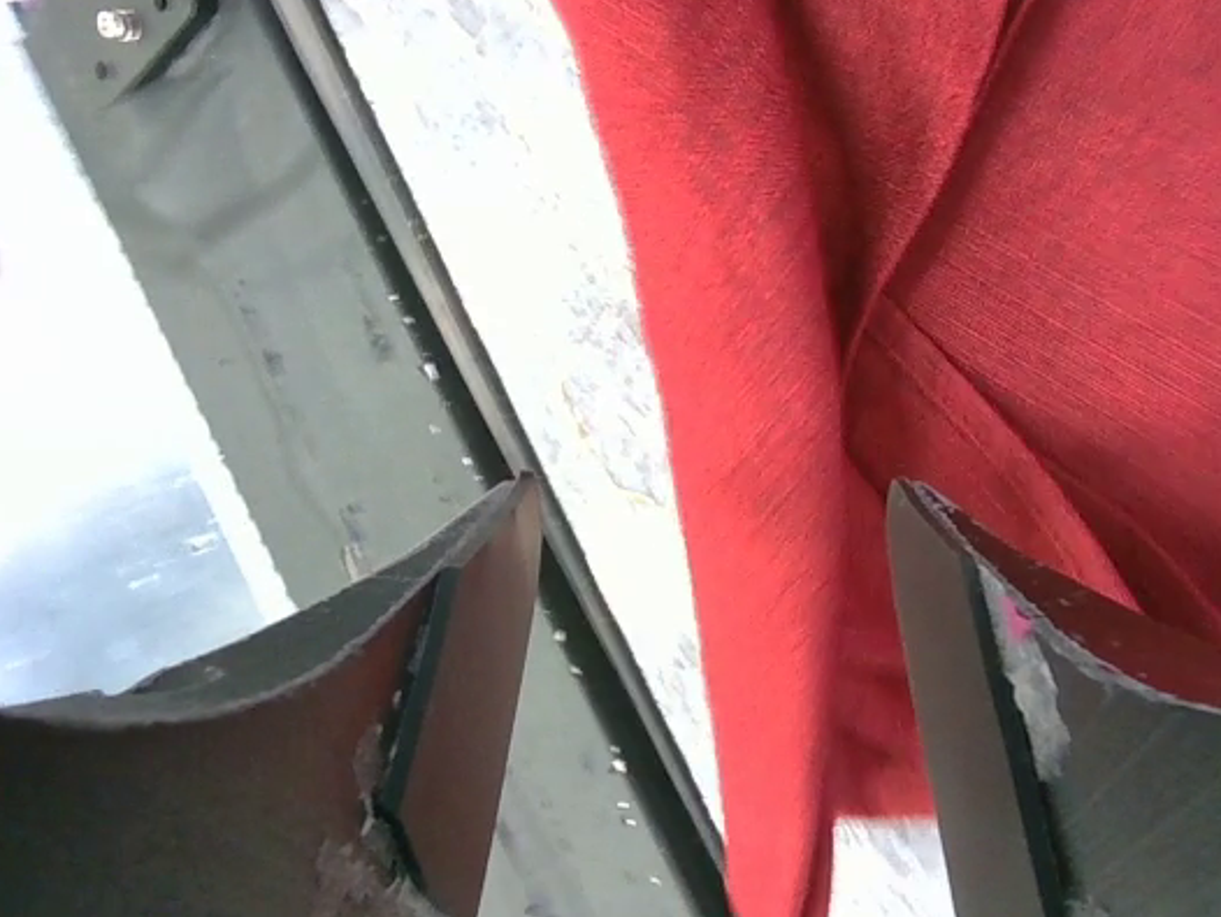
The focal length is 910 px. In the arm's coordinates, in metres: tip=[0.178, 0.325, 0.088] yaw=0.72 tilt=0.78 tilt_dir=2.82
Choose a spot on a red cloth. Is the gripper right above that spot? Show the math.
Red cloth: pixel (1041, 182)
Where the gripper would land: (797, 443)
Offset right in the picture ≈ 0.039 m
Offset up in the picture ≈ 0.051 m
Picture right, in the arm's axes = (cos(yaw), sin(yaw)) = (cos(0.72), sin(0.72)) = (0.752, 0.659)
Picture up, in the arm's axes = (-sin(yaw), cos(yaw)) = (-0.659, 0.752)
Move = offset right × picture right + offset up × picture up = 0.039 × (0.752, 0.659) + 0.051 × (-0.659, 0.752) = (-0.004, 0.064) m
New position = tip + move = (0.178, 0.325) + (-0.004, 0.064) = (0.174, 0.389) m
Distance to move = √((-0.004)² + 0.064²) = 0.064 m
Lined up (within 0.02 m)? 0.064 ≥ 0.02, so no
